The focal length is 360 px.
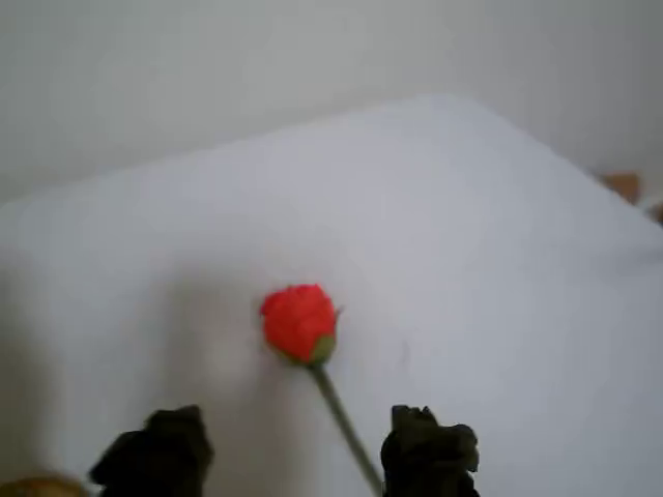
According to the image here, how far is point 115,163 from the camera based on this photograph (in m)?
0.370

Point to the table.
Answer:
(497, 259)

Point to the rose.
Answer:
(300, 323)
